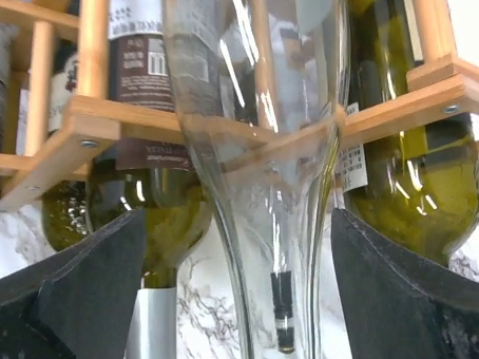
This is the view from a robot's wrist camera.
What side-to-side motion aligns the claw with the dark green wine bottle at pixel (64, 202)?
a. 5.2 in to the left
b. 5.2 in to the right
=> a
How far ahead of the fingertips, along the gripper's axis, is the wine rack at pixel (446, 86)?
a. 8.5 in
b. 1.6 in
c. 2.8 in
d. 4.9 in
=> b
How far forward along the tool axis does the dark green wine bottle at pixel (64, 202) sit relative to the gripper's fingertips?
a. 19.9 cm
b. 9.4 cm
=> b
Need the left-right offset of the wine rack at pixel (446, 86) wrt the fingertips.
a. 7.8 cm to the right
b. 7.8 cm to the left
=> a
